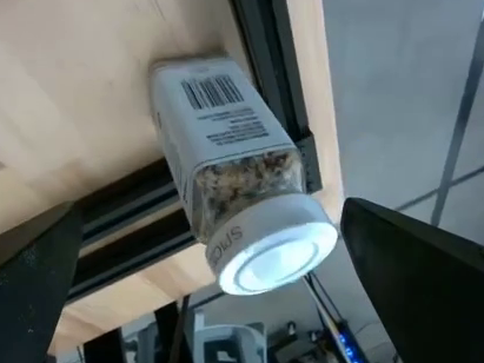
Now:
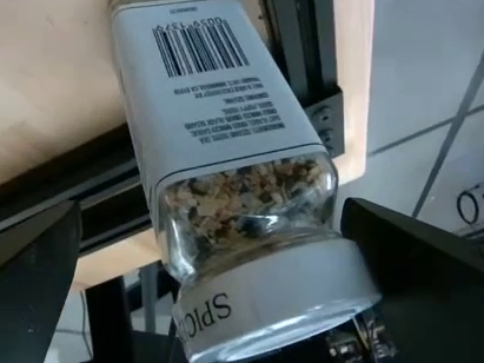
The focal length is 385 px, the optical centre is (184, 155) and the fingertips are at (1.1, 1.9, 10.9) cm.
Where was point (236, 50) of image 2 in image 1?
[235, 92]
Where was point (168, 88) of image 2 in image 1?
[194, 116]
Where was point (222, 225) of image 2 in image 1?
[234, 193]
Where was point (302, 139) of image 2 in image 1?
[279, 141]
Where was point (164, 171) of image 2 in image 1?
[196, 162]
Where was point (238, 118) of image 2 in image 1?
[239, 131]
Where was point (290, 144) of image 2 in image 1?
[272, 144]
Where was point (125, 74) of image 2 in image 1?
[163, 112]
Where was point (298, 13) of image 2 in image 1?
[276, 75]
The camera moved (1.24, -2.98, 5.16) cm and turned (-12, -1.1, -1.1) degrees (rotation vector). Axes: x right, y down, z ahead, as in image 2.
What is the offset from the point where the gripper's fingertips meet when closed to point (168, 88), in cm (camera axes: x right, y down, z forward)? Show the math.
Same point in image 1: (194, 116)
Lens distortion: small
Corrected for the turn = (194, 116) rotated by (12, 1.1, 1.1) degrees = (204, 32)
Disparity in y = 32 - 88 = -56 px
Pixels from centre = 32 - 155 = -123 px
Depth = (focal length * move down - pixels from centre * move ahead) / disparity = (385 * (-2.98) - (-123) * 5.16) / (-56) = (-1147.3 - (-634.68)) / (-56) = -512.62 / (-56) = 9.2 cm
Right of the camera = (x - centre x) * depth / focal length = (168 - 184) * 9.2 / 385 = -0.4 cm
Down from the camera = (y - centre y) * depth / focal length = (88 - 155) * 9.2 / 385 = -1.6 cm
Offset = (right, down, depth) - fingertips = (-0.4, -1.6, 9.2) - (1.1, 1.9, 10.9) = (-1.5, -3.5, -1.7) cm
Would closing now pinch that exact spot? no
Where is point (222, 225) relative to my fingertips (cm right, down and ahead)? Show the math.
Same point in image 1: (234, 193)
Lens distortion: small
Corrected for the turn = (234, 193) rotated by (12, 1.1, 1.1) degrees = (242, 113)
Disparity in y = 113 - 225 = -112 px
Pixels from centre = 113 - 155 = -42 px
Depth = (focal length * move down - pixels from centre * move ahead) / disparity = (385 * (-2.98) - (-42) * 5.16) / (-112) = (-1147.3 - (-216.72)) / (-112) = -930.58 / (-112) = 8.3 cm
Right of the camera = (x - centre x) * depth / focal length = (222 - 184) * 8.3 / 385 = 0.8 cm
Down from the camera = (y - centre y) * depth / focal length = (225 - 155) * 8.3 / 385 = 1.5 cm
Offset = (right, down, depth) - fingertips = (0.8, 1.5, 8.3) - (1.1, 1.9, 10.9) = (-0.3, -0.4, -2.6) cm
Would closing now pinch that exact spot? maybe
